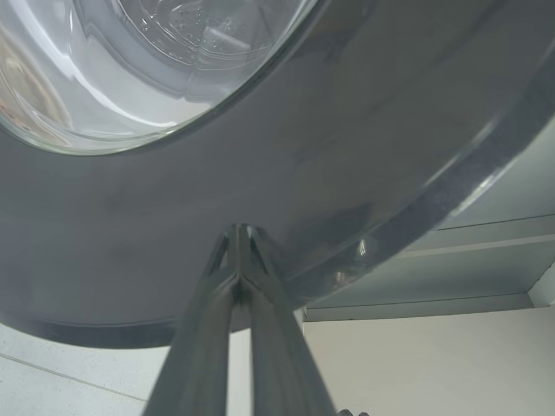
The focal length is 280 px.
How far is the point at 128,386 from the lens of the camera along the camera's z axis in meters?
0.773

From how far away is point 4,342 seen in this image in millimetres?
469

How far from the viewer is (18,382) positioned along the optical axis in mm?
480

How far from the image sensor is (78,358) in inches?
24.53
